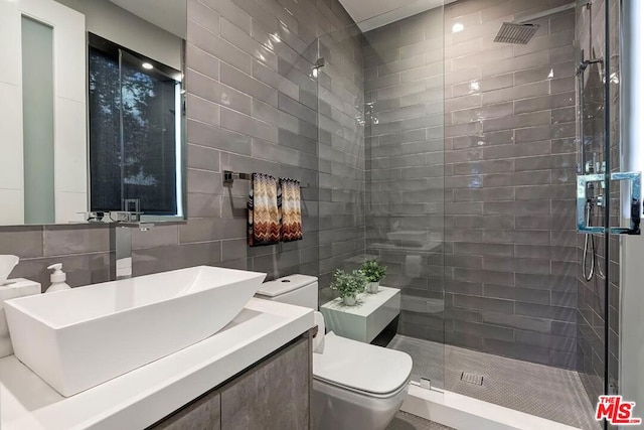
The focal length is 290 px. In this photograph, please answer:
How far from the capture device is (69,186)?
981mm

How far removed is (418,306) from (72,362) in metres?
2.29

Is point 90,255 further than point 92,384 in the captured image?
Yes

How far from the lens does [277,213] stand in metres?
1.81

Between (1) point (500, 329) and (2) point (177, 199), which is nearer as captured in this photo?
(2) point (177, 199)

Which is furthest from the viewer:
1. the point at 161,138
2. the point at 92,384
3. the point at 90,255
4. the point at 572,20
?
the point at 572,20

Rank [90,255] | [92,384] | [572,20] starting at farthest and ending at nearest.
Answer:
1. [572,20]
2. [90,255]
3. [92,384]

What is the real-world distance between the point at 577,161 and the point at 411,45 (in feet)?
5.15

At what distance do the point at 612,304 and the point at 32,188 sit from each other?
247 centimetres

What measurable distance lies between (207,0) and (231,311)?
4.89 ft

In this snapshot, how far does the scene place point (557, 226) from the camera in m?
2.28

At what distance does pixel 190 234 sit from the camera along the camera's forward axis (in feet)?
4.51

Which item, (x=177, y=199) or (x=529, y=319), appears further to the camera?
(x=529, y=319)

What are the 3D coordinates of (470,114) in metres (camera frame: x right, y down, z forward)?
(1.28, -0.87, 2.53)

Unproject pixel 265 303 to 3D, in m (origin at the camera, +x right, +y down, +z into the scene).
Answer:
(-0.22, 0.35, 1.15)

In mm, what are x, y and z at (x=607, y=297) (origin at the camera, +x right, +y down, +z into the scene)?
(1470, 425, 1511)

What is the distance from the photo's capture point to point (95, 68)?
1.04 metres

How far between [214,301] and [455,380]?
6.55ft

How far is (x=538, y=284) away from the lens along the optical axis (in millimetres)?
2338

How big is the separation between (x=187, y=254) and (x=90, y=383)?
0.79 metres

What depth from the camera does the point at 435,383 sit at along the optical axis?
6.39 ft

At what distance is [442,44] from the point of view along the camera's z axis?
240 cm

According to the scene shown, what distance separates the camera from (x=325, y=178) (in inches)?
95.7
